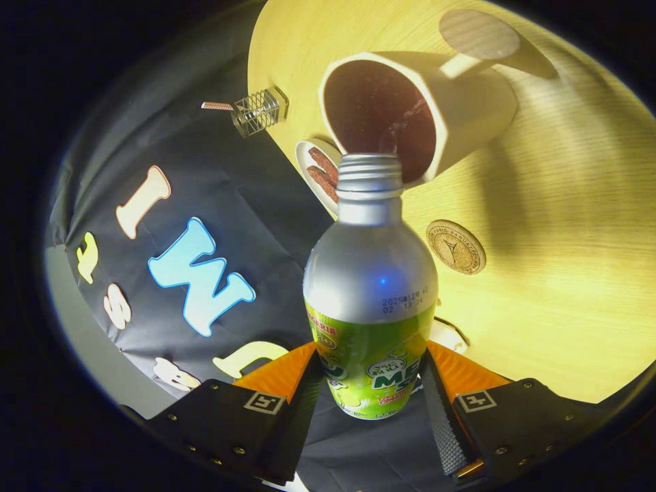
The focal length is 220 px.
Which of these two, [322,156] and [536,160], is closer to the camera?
[536,160]

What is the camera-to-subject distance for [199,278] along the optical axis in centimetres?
61.9

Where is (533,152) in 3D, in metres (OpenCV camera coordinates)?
(0.145, -0.086, 0.098)

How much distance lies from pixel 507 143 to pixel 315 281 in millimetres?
180

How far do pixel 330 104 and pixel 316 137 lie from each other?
0.299 meters

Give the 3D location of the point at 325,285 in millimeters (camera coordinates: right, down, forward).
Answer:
(-1, 18, 86)

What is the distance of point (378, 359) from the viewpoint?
8.8 centimetres

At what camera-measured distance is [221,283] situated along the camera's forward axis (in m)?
0.630

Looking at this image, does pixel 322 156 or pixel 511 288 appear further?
pixel 322 156

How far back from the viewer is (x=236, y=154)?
62.9cm

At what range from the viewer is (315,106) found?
11.75 inches

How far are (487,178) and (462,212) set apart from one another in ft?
0.216

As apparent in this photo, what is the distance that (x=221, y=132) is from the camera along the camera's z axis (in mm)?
615

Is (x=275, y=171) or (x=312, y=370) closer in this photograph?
(x=312, y=370)

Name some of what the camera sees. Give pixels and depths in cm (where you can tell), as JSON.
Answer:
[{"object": "light wooden table", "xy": [577, 274]}, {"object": "round cork coaster", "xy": [456, 247], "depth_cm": 25.3}, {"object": "silver bottle", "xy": [369, 274], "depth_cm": 7.9}, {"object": "little wire basket", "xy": [260, 111]}, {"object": "round wooden disc", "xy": [479, 34]}, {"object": "small white dish", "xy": [317, 167]}]

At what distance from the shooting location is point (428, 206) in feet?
0.862

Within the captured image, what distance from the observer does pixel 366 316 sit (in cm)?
8.0
